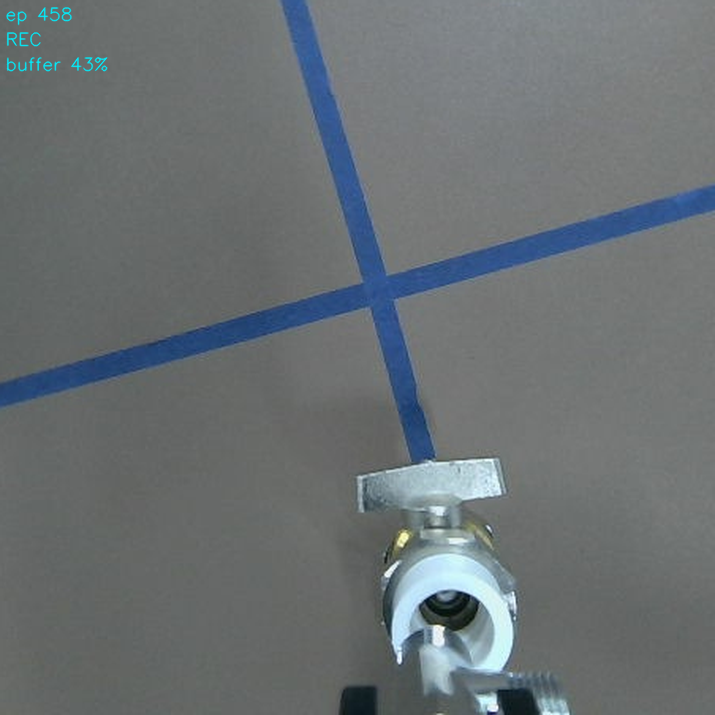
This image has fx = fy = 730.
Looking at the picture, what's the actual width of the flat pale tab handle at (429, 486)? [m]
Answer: Looks like 0.012 m.
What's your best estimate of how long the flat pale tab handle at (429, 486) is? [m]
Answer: About 0.048 m, I think.
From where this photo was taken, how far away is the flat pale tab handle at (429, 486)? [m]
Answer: It's roughly 0.238 m from the lens.
